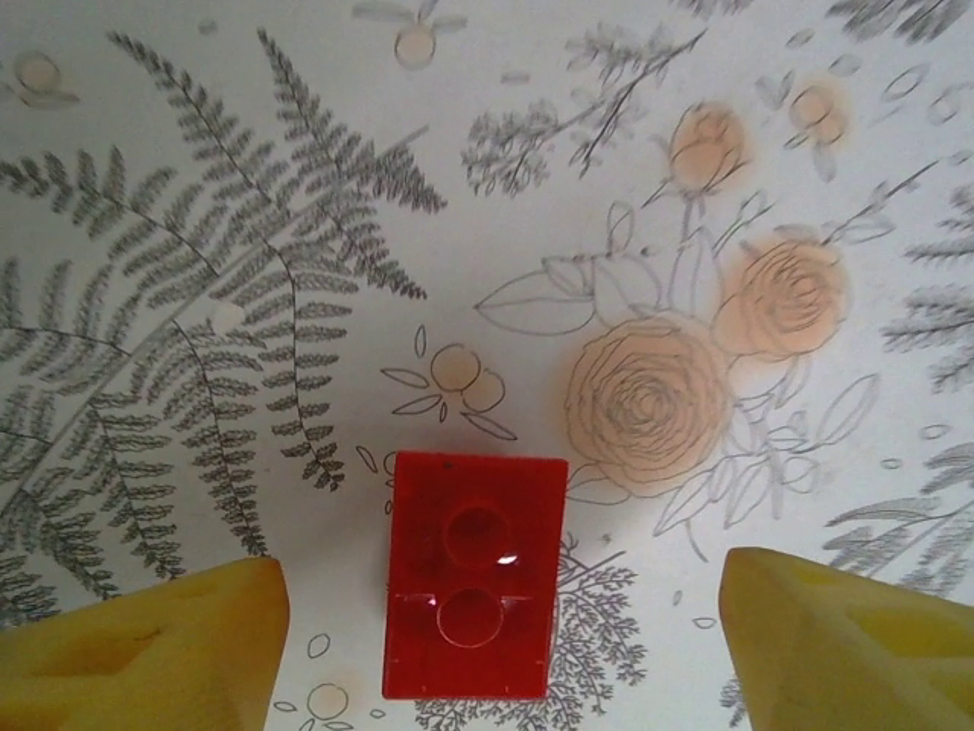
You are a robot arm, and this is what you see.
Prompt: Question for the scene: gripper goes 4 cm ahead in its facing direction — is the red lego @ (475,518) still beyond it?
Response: no

